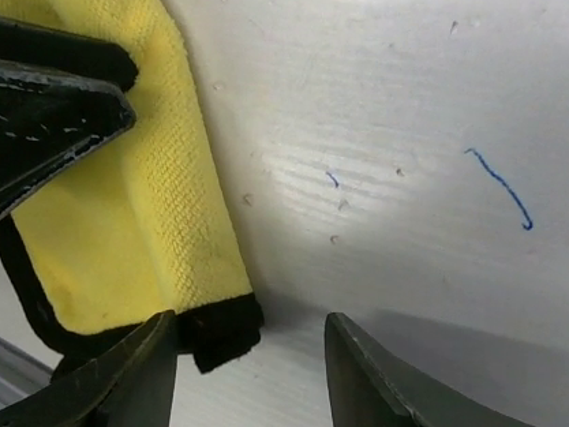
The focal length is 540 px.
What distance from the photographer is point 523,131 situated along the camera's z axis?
4.97 inches

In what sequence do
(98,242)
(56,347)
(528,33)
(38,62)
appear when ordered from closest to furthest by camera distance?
(528,33) → (38,62) → (98,242) → (56,347)

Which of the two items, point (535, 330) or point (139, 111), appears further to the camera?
point (139, 111)

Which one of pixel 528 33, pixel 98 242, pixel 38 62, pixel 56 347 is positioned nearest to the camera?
pixel 528 33

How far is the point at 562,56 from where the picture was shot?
11.9 centimetres

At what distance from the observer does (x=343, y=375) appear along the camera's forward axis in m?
0.117

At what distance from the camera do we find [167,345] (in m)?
0.127

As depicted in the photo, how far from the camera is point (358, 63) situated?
14.4cm

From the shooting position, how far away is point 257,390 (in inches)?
7.45

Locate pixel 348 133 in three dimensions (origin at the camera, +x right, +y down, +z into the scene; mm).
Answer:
(17, -22, 149)

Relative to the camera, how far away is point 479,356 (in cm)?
14.3

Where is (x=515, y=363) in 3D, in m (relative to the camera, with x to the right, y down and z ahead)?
(0.059, 0.039, 0.138)

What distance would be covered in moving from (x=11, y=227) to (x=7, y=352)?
112 mm

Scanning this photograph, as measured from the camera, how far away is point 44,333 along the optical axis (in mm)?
217

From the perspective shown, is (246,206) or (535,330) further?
(246,206)

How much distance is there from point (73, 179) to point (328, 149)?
0.310ft

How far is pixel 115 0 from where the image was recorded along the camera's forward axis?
0.511ft

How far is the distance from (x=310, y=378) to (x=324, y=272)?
0.039m

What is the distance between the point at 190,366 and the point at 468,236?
0.396 feet

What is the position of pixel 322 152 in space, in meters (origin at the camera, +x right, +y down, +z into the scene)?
(0.011, -0.017, 0.155)

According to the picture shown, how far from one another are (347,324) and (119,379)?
60 mm

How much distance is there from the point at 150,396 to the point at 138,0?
0.113m

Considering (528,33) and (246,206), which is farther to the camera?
(246,206)
